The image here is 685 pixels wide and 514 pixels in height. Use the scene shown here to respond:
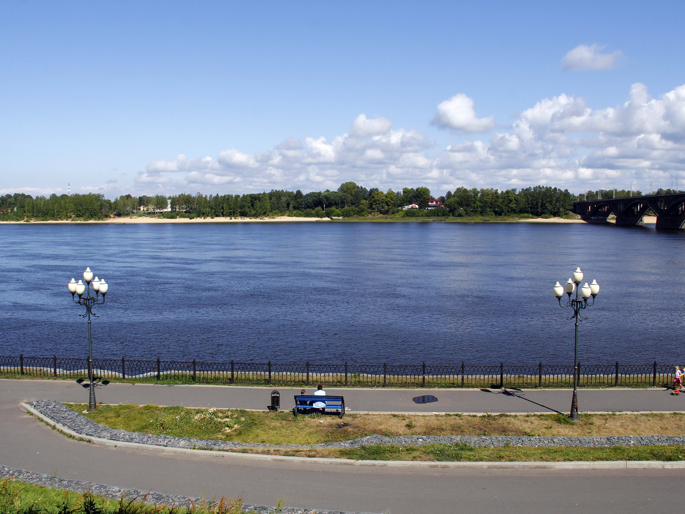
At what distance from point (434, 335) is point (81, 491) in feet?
104

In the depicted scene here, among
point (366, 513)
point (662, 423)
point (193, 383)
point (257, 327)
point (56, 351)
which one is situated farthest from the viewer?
point (257, 327)

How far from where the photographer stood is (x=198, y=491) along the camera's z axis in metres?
13.9

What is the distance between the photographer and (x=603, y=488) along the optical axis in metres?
14.4

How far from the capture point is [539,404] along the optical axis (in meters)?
21.7

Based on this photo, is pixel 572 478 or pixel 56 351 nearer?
pixel 572 478

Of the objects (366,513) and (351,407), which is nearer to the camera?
(366,513)

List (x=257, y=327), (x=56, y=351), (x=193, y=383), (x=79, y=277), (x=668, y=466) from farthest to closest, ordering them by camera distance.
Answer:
(x=79, y=277) > (x=257, y=327) > (x=56, y=351) > (x=193, y=383) > (x=668, y=466)

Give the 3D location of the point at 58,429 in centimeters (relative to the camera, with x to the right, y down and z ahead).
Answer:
(-961, 583, 1779)

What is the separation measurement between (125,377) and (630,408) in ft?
73.0

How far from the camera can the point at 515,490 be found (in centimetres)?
1425

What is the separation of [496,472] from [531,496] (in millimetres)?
1443

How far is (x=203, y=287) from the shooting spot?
65678mm

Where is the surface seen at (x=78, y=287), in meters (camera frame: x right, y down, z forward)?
(-11.14, 1.28, 22.17)

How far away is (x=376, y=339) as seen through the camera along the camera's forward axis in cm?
4041

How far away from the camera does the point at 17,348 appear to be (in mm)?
38463

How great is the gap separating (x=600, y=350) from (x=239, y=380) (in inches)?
1056

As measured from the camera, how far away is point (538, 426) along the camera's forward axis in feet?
62.5

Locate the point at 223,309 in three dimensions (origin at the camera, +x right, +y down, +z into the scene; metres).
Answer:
(-11.81, 5.25, 52.20)

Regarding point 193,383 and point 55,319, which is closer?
point 193,383

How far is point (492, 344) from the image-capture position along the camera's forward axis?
3945 centimetres

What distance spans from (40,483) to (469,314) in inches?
1640

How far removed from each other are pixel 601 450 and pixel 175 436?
45.1ft
